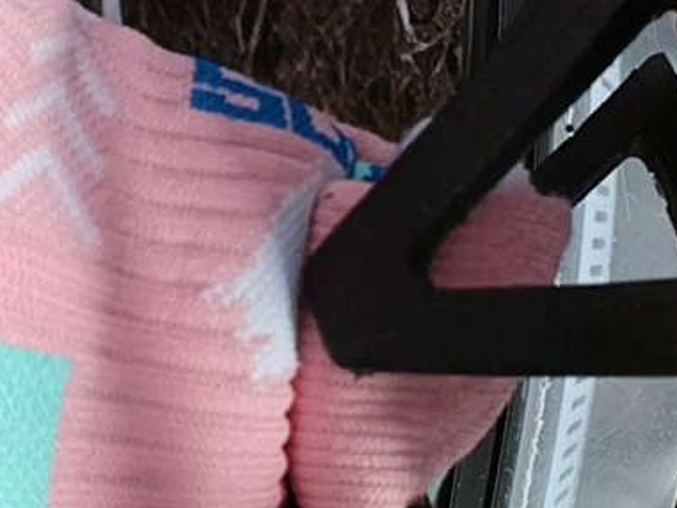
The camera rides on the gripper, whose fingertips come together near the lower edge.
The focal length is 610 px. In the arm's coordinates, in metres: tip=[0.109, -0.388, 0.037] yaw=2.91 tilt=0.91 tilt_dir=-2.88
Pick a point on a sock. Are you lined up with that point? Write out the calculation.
Sock: pixel (379, 437)
Spot straight below the gripper: (256, 458)
Offset right in the picture ~ -0.010 m (measured in the arm's xy plane; from this camera angle, the point appears right of the landing spot)
Offset up in the picture ~ 0.020 m
Picture right, in the arm's axes = (cos(yaw), sin(yaw)) = (cos(2.91), sin(2.91)) = (-0.973, 0.230)
Picture up, in the arm's axes = (-sin(yaw), cos(yaw)) = (-0.230, -0.973)
Move = offset right * picture right + offset up * picture up = -0.010 * (-0.973, 0.230) + 0.020 * (-0.230, -0.973) = (0.005, -0.022) m
Goal = tip + move = (0.109, -0.388) + (0.005, -0.022) = (0.114, -0.410) m
Length of the move = sqrt(0.005**2 + (-0.022)**2) = 0.023 m
Lined up (within 0.02 m)? 0.023 >= 0.02, so no
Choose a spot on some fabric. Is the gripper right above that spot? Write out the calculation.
Fabric: pixel (79, 336)
Spot straight below the gripper: (256, 458)
Offset right in the picture ~ -0.042 m
Offset up in the picture ~ 0.037 m
Picture right, in the arm's axes = (cos(yaw), sin(yaw)) = (cos(2.91), sin(2.91)) = (-0.973, 0.230)
Picture up, in the arm's axes = (-sin(yaw), cos(yaw)) = (-0.230, -0.973)
Move = offset right * picture right + offset up * picture up = -0.042 * (-0.973, 0.230) + 0.037 * (-0.230, -0.973) = (0.032, -0.046) m
Goal = tip + move = (0.109, -0.388) + (0.032, -0.046) = (0.141, -0.434) m
Length of the move = sqrt(0.032**2 + (-0.046)**2) = 0.056 m
Lined up (within 0.02 m)? 0.056 >= 0.02, so no
